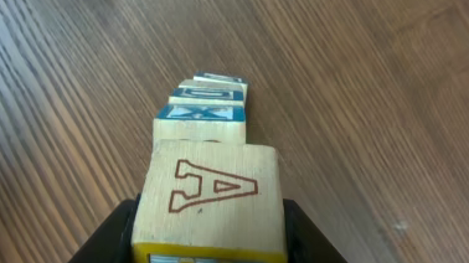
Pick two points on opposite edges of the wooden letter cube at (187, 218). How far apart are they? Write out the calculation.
Real size ≈ 2.9 cm
Endpoints: (135, 218), (283, 218)
Apparent size = 283 - 135 = 148 px
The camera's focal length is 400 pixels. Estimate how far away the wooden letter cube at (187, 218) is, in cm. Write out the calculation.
Distance from the camera = focal length * real size / apparent size = 400 * 2.9 / 148 = 7.8 cm
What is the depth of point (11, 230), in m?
0.261
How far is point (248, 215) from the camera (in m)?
0.078
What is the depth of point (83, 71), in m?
0.251
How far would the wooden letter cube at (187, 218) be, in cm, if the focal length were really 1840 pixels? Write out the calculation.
Distance from the camera = focal length * real size / apparent size = 1840 * 2.9 / 148 = 36.1 cm
